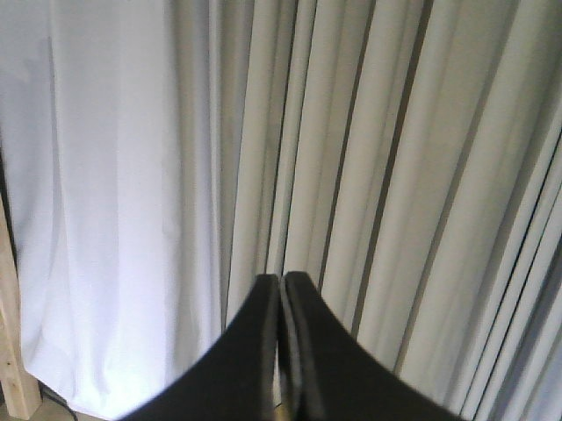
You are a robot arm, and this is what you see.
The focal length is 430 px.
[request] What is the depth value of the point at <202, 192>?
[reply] About 1.05 m from the camera.
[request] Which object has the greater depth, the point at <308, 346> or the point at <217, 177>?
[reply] The point at <217, 177> is farther.
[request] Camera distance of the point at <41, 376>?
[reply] The camera is 1.09 m from the point at <41, 376>.
